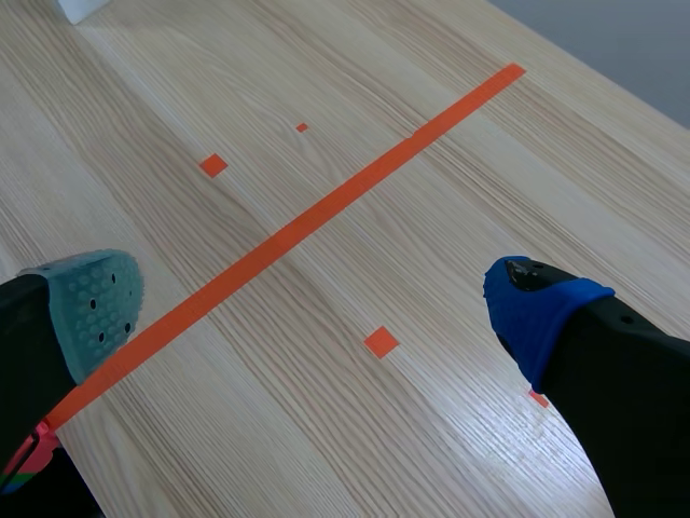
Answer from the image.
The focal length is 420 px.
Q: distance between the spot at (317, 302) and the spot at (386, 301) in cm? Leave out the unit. 5.5
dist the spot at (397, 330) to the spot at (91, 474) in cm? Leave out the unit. 22.9
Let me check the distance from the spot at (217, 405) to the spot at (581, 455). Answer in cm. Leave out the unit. 26.0
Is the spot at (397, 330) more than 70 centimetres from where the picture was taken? No
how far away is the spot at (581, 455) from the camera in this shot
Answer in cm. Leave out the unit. 29.6
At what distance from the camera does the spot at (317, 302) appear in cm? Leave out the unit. 33.2
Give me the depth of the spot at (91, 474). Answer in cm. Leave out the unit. 27.1
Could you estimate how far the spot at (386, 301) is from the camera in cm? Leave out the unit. 33.6
